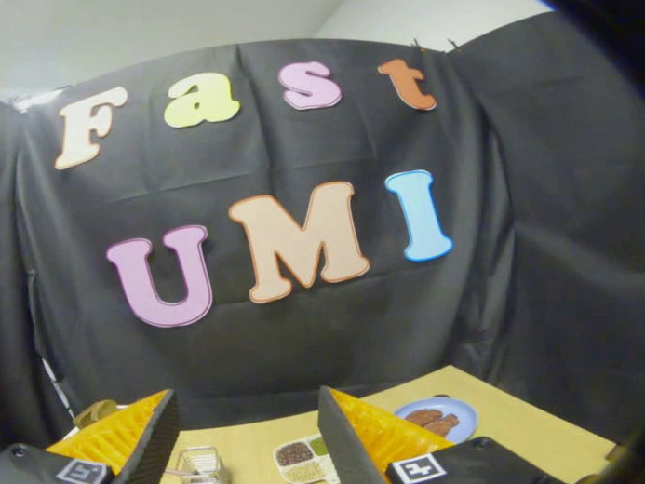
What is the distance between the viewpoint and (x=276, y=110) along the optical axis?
86.4 centimetres

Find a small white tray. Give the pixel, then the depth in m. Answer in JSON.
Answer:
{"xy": [302, 461], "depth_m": 0.426}

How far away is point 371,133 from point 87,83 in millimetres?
1050

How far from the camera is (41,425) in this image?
0.426 metres

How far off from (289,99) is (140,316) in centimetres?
88.0

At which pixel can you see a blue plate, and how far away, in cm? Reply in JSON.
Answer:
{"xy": [466, 422], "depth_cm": 47.4}

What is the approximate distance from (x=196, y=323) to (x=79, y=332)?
14.56 inches

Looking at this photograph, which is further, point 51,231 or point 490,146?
point 490,146

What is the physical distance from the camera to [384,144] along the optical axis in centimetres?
93.9

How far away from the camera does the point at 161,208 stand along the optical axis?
0.736m

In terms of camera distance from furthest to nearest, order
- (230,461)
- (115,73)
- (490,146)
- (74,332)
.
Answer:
(490,146)
(115,73)
(74,332)
(230,461)

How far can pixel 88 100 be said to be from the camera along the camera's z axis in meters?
0.726

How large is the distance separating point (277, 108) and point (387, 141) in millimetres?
366

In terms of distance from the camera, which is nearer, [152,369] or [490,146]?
[152,369]

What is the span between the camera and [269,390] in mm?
739

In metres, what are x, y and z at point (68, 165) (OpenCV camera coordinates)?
(-0.760, -0.313, 0.681)

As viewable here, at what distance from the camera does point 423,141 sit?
0.989 meters

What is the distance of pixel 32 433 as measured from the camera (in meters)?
0.384

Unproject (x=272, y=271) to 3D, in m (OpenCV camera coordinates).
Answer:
(-0.128, 0.086, 0.771)
